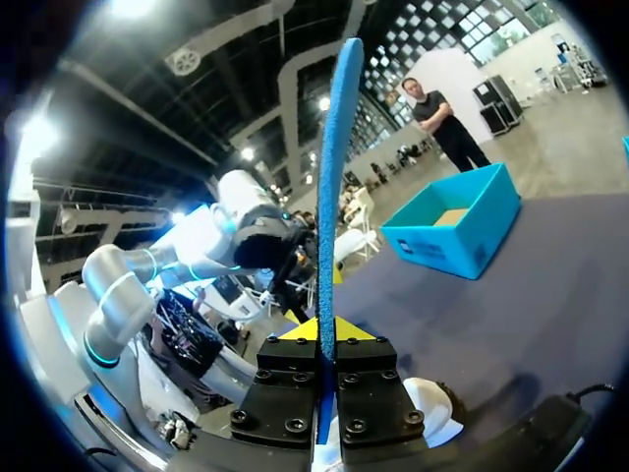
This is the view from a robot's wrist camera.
Q1. How far away from the viewer does the point at (463, 296) sit?
A1. Approx. 0.36 metres.

Q2. How far away from the viewer does the point at (285, 359) sit?
A2. Approx. 0.07 metres.

Q3. How far away from the viewer does the point at (341, 254) sit?
A3. Approx. 1.74 metres.

